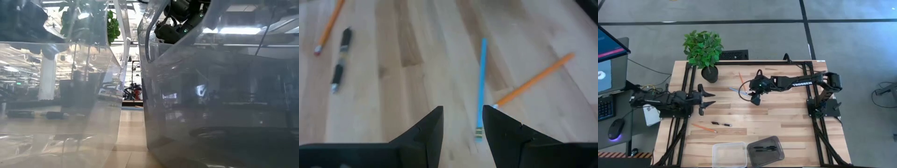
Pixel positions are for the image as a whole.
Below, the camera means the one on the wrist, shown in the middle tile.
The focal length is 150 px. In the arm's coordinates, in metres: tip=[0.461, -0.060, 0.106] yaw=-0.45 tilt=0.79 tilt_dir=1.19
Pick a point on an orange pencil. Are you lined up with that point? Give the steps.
Orange pencil: pixel (535, 79)
Going straight down, the gripper lands at: (462, 131)
Gap right in the image ≈ 0.116 m
Gap up in the image ≈ 0.077 m
Image right, in the arm's axes = (cos(yaw), sin(yaw)) = (cos(-0.45), sin(-0.45)) = (0.900, -0.435)
Image up, in the arm's axes = (-sin(yaw), cos(yaw)) = (0.435, 0.900)
Move = gap right * image right + gap up * image up = 0.116 * (0.900, -0.435) + 0.077 * (0.435, 0.900) = (0.138, 0.019) m
Target = tip + move = (0.461, -0.060) + (0.138, 0.019) = (0.599, -0.041) m
Length of the move = sqrt(0.138^2 + 0.019^2) = 0.139 m
Lined up (within 0.02 m)? 0.139 >= 0.02, so no
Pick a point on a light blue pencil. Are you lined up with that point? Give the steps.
Light blue pencil: pixel (482, 83)
Going straight down, the gripper lands at: (462, 131)
Gap right in the image ≈ 0.034 m
Gap up in the image ≈ 0.073 m
Image right, in the arm's axes = (cos(yaw), sin(yaw)) = (cos(-0.45), sin(-0.45)) = (0.900, -0.435)
Image up, in the arm's axes = (-sin(yaw), cos(yaw)) = (0.435, 0.900)
Move = gap right * image right + gap up * image up = 0.034 * (0.900, -0.435) + 0.073 * (0.435, 0.900) = (0.062, 0.051) m
Target = tip + move = (0.461, -0.060) + (0.062, 0.051) = (0.523, -0.009) m
Length of the move = sqrt(0.062^2 + 0.051^2) = 0.080 m
Lined up (within 0.02 m)? 0.080 >= 0.02, so no
